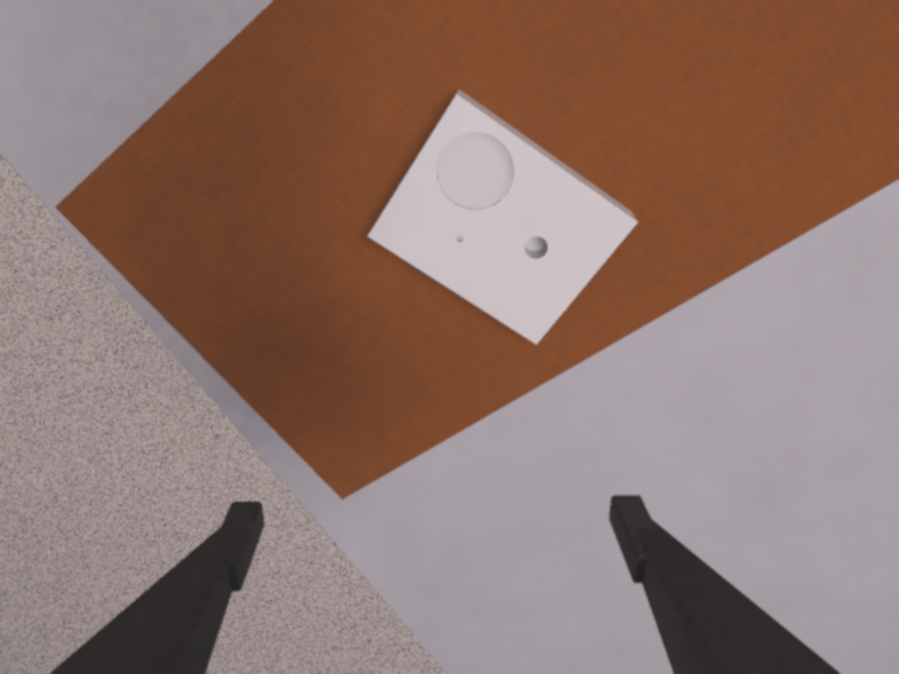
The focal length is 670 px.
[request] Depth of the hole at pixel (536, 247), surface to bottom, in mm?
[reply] 15
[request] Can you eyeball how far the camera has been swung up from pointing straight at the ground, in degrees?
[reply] 27
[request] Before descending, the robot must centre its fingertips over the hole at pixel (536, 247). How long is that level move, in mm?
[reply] 41
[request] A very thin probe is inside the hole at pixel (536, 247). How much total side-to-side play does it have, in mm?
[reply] 14
